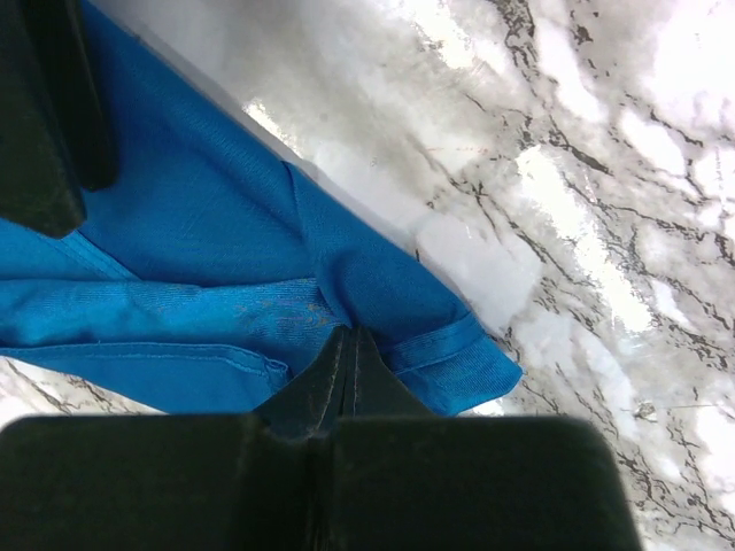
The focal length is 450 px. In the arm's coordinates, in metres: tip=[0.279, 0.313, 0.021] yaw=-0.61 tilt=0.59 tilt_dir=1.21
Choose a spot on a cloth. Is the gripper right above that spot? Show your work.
Cloth: pixel (208, 276)
Where the gripper would land: (356, 327)
Gap right in the picture ≈ -0.050 m
Gap up in the picture ≈ 0.019 m
Picture right, in the arm's axes = (cos(yaw), sin(yaw)) = (cos(-0.61), sin(-0.61)) = (0.820, -0.573)
Picture up, in the arm's axes = (-sin(yaw), cos(yaw)) = (0.573, 0.820)
Move = gap right × picture right + gap up × picture up = -0.050 × (0.820, -0.573) + 0.019 × (0.573, 0.820) = (-0.030, 0.044) m
New position = tip + move = (0.279, 0.313) + (-0.030, 0.044) = (0.249, 0.357) m
Distance to move = √((-0.030)² + 0.044²) = 0.053 m
Lined up (within 0.02 m)? 0.053 ≥ 0.02, so no
